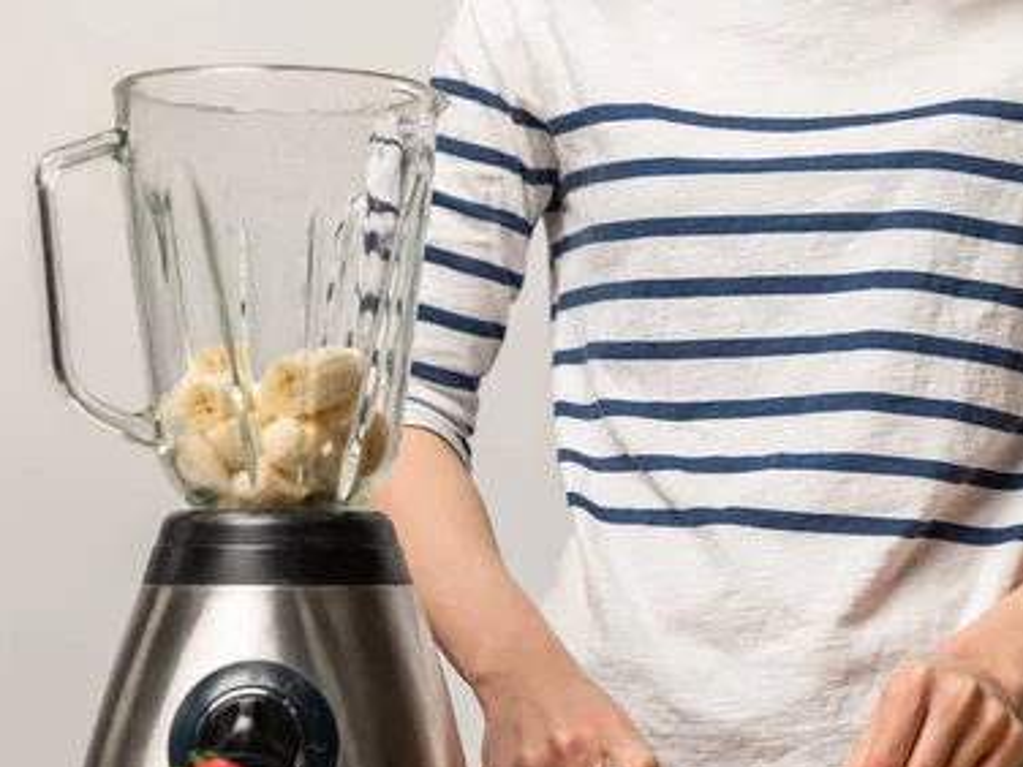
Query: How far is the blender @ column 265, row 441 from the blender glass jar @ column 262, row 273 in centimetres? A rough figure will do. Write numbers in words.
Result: Eleven centimetres
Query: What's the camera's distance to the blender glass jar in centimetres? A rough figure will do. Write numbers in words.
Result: One hundred sixty-five centimetres
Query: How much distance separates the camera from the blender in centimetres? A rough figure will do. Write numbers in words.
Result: One hundred fifty-eight centimetres
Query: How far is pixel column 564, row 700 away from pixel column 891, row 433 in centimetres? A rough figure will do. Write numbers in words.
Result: Twenty-four centimetres
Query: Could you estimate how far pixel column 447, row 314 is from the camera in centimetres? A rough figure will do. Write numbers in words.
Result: Two hundred two centimetres
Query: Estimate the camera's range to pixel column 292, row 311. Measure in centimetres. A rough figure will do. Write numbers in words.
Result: One hundred sixty-five centimetres
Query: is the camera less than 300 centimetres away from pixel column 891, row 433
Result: Yes
